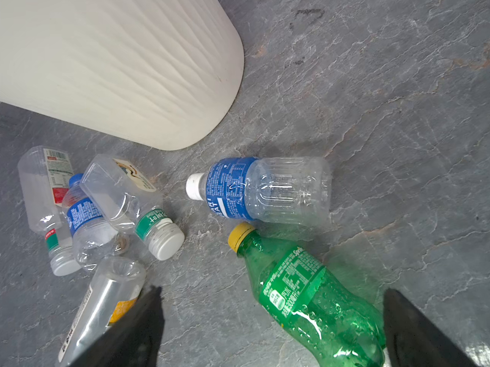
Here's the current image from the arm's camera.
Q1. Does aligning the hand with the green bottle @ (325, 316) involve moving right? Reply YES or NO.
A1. YES.

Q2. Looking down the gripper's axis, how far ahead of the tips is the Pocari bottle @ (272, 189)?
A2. 5.4 inches from the fingertips.

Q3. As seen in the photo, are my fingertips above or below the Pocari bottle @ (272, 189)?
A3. In the photo, the fingertips are below the Pocari bottle @ (272, 189).

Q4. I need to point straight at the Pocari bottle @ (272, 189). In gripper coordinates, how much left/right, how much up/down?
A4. Move 0.1 inches to the right and 1.7 inches down.

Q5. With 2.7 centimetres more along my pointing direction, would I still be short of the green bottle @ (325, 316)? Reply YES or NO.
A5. YES.

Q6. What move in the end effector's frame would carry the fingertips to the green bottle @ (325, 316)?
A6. In the end effector's own frame, reaching the green bottle @ (325, 316) takes a move of 1.7 inches to the right, 4.2 inches down and 2.6 inches forward.

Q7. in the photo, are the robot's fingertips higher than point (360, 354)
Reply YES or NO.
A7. YES.

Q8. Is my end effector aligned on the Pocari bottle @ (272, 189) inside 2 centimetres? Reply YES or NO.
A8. NO.

